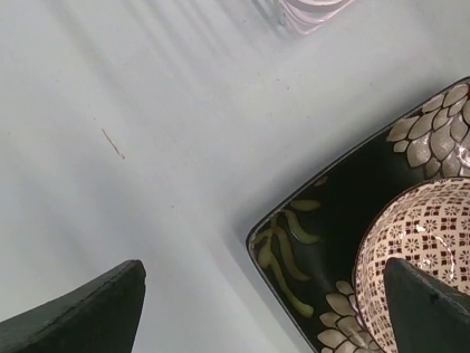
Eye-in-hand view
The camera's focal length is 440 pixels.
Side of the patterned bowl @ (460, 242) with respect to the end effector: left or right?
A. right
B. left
A
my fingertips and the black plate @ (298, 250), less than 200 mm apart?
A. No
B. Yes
B
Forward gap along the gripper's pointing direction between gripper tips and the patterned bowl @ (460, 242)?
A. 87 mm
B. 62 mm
A
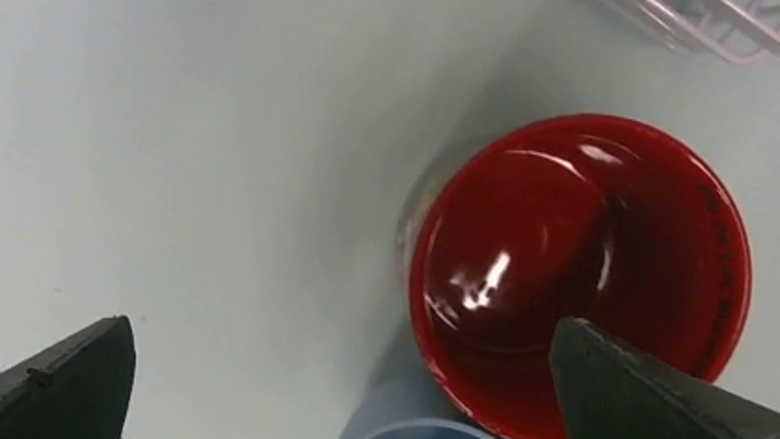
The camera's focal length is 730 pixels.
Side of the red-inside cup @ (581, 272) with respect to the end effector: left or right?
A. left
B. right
B
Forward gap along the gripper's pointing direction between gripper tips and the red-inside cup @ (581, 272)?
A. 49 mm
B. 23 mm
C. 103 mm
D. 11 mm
C
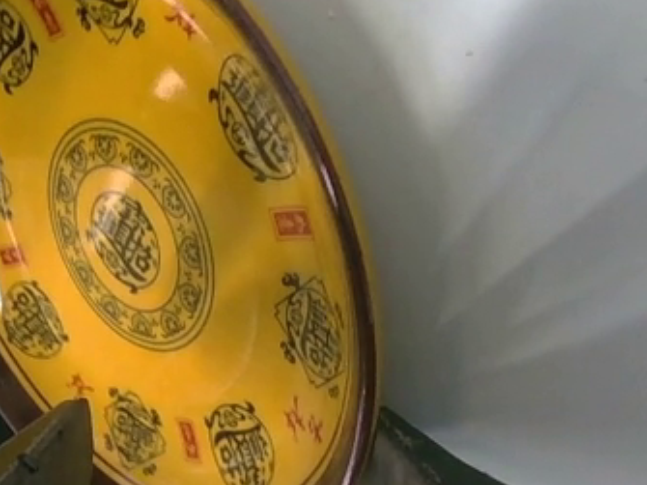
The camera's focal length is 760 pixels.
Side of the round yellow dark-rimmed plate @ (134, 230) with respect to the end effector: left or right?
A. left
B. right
A
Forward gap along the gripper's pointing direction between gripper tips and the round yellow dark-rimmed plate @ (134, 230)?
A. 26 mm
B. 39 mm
B
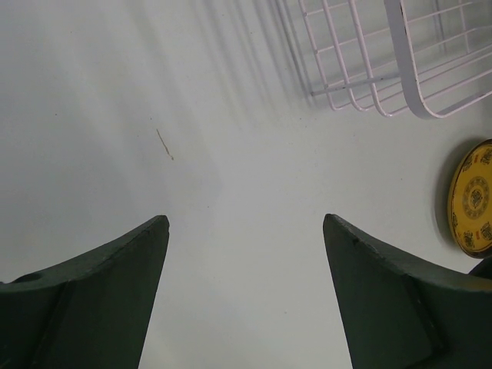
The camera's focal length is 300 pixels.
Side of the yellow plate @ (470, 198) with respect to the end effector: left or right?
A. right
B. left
A
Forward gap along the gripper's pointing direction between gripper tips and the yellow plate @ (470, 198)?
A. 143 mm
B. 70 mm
A
